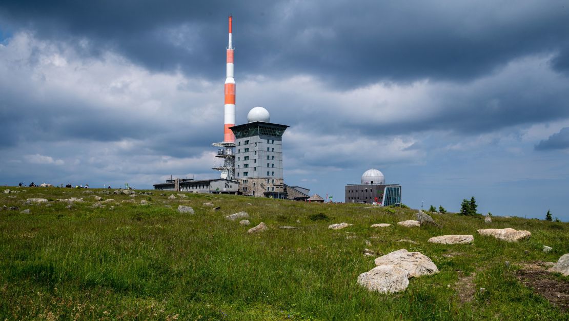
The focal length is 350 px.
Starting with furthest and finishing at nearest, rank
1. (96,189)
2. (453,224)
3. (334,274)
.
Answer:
(96,189), (453,224), (334,274)

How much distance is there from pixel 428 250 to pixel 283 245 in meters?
5.11

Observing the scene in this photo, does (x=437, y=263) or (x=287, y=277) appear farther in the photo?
(x=437, y=263)

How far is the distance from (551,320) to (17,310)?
10.4 metres

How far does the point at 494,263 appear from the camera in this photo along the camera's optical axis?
416 inches

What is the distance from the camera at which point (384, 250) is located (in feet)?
41.1

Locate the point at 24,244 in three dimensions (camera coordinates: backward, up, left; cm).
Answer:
(-1029, -245, 759)

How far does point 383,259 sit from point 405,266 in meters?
0.81

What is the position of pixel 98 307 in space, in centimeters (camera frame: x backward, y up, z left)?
(-658, -274, 347)

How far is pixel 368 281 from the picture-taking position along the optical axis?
29.5 feet

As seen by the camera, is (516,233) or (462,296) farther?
(516,233)

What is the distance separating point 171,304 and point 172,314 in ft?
1.46

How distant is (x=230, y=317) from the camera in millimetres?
6875

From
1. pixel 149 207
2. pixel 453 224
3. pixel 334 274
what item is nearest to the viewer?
pixel 334 274

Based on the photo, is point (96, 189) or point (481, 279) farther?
point (96, 189)

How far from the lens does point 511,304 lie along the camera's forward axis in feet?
26.6

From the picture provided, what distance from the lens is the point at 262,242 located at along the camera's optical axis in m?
12.4

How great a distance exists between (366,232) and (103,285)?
35.3 feet

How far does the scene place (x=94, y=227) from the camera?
14.3 meters

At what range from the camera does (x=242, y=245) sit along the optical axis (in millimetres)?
11547

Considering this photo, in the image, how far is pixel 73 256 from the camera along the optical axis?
366 inches

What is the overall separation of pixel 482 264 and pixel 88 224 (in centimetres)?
1536

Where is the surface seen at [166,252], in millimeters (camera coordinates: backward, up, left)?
(-10148, -2654, 3399)
